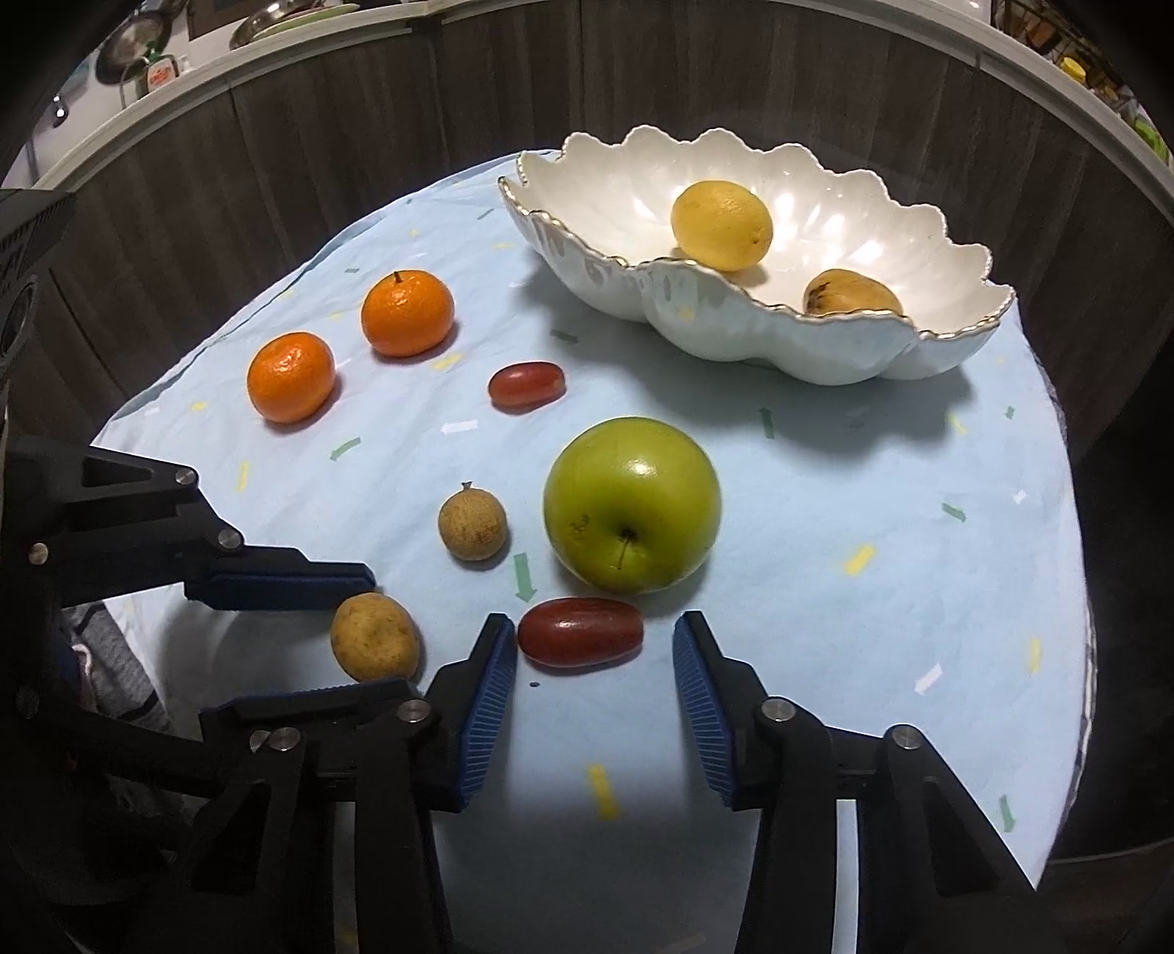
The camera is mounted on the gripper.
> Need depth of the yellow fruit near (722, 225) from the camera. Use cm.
The yellow fruit near (722, 225) has a depth from the camera of 18.9 cm.
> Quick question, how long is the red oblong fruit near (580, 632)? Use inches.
The longest visible dimension of the red oblong fruit near (580, 632) is 1.3 in.
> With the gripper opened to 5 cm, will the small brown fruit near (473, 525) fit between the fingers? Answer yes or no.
Yes.
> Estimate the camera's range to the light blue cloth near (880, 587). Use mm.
The light blue cloth near (880, 587) appears at a camera distance of 128 mm.
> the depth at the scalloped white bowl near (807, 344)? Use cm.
The z-distance from the camera to the scalloped white bowl near (807, 344) is 13.0 cm.
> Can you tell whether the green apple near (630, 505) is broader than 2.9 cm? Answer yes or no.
Yes.
